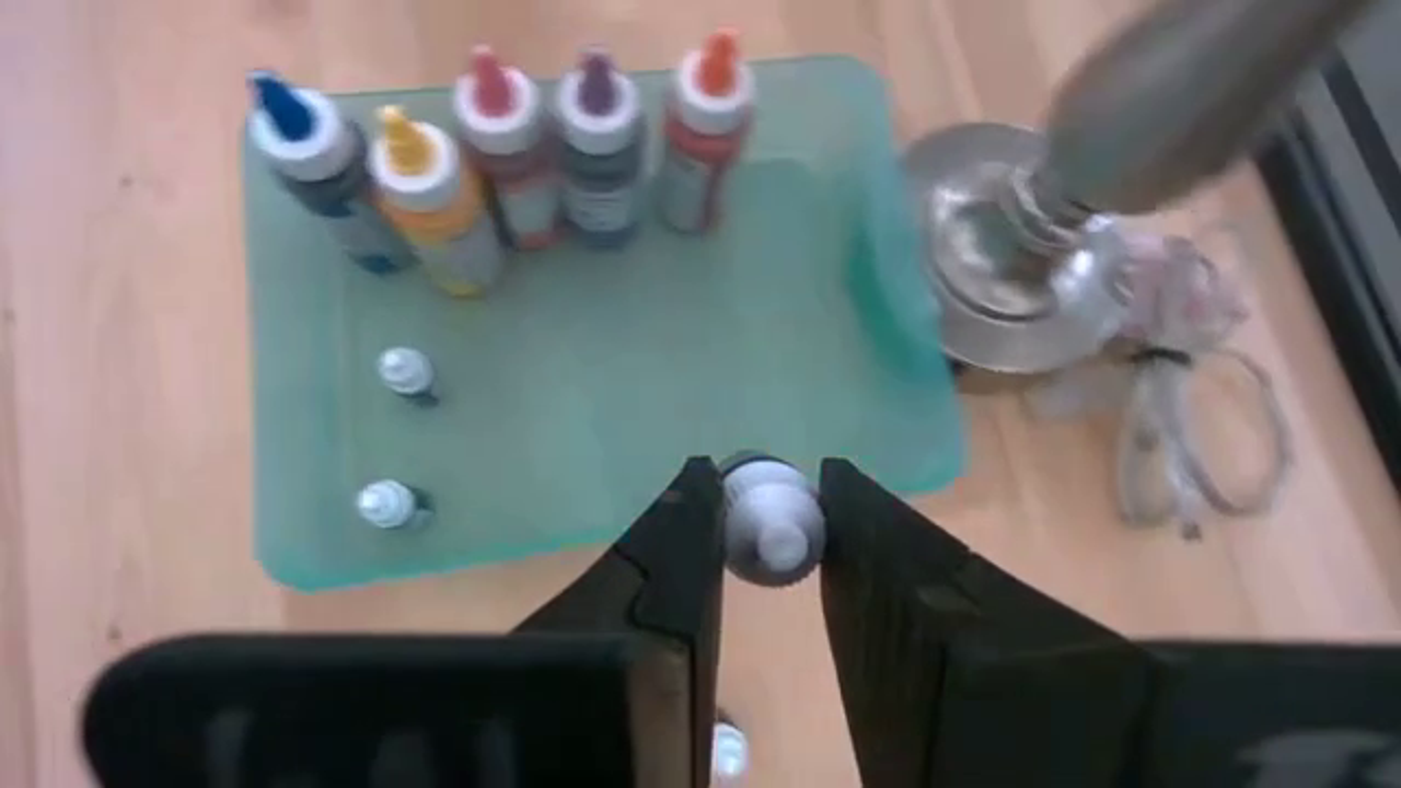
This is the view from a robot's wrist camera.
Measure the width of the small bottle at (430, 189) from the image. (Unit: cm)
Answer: 3.1 centimetres
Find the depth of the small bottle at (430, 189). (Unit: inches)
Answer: 9.4 inches
